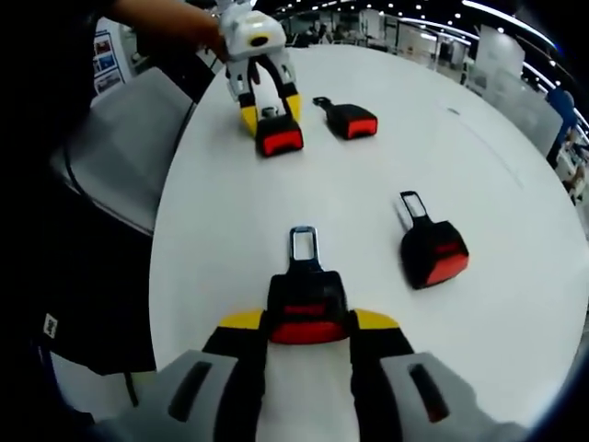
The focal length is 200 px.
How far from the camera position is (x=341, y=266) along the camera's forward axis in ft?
0.475

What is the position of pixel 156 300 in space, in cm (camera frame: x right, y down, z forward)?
(-13.8, 7.1, 13.8)

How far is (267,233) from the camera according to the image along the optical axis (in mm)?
167

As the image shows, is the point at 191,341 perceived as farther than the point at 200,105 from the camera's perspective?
No

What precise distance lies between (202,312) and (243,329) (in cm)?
7.7

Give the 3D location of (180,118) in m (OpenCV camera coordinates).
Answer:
(-0.305, -0.273, 0.368)

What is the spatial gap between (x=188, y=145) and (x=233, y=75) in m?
0.145

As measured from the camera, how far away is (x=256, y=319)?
9.2 centimetres

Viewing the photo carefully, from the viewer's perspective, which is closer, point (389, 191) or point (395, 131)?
point (389, 191)

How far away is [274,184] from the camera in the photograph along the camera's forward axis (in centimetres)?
19.7

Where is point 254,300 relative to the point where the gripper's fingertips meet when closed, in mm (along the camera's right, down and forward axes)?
(-39, -5, 11)

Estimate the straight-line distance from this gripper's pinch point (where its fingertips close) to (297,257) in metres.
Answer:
0.046

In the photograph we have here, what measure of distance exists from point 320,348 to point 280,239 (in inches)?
3.63

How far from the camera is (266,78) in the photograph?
449mm

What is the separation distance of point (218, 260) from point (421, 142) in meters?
0.296

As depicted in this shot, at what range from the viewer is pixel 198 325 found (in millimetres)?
127

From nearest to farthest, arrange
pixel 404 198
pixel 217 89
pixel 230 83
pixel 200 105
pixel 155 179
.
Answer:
pixel 404 198
pixel 230 83
pixel 155 179
pixel 200 105
pixel 217 89

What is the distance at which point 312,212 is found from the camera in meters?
0.174

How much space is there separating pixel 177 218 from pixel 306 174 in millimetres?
153

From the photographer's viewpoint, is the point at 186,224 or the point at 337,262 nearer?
the point at 337,262

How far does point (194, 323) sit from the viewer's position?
12.8 cm

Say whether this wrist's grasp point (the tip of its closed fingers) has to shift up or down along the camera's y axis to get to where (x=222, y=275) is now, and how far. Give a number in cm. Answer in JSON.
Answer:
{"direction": "up", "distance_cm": 2.0}

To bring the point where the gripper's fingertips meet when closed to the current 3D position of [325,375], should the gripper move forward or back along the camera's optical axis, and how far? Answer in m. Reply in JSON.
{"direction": "back", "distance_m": 0.022}

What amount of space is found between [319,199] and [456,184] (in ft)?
0.577

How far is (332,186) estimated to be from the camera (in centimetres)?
18.8

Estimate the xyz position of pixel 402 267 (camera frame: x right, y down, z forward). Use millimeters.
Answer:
(81, 33, 138)

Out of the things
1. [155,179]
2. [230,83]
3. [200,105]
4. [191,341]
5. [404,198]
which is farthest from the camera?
[200,105]
